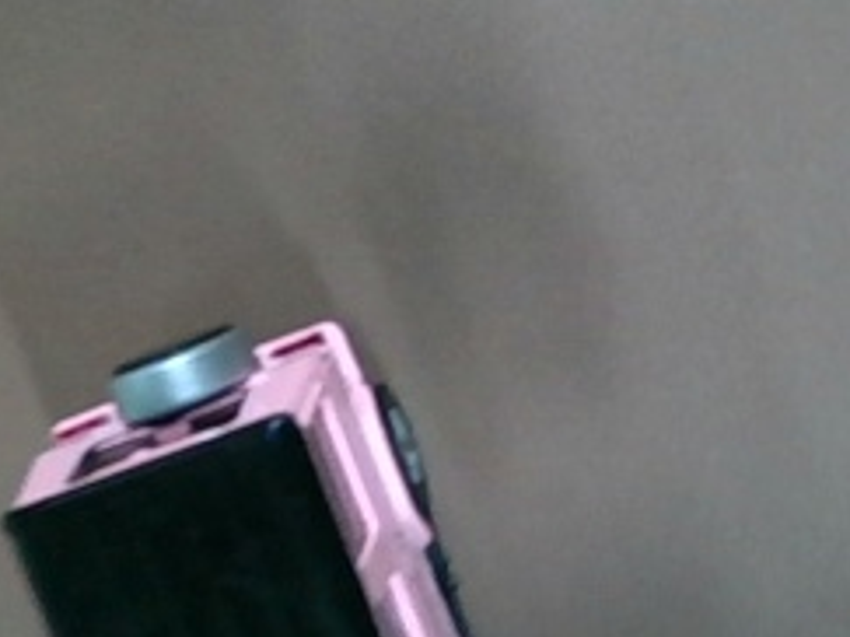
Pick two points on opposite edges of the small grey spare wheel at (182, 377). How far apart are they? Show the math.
Actual size ≈ 2.0 cm
Edges: (118, 404), (254, 349)
Size in pixels = sqrt((254 - 118)^2 + (404 - 349)^2) = 147 px
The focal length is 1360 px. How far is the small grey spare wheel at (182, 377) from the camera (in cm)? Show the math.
Distance = focal length * actual size / size in pixels = 1360 * 2.0 / 147 = 18.5 cm
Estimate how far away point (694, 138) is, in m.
0.214
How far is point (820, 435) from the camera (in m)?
0.216
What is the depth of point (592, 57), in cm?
21.4
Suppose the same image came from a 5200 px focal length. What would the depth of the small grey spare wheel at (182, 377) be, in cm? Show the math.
Distance = focal length * actual size / size in pixels = 5200 * 2.0 / 147 = 70.7 cm
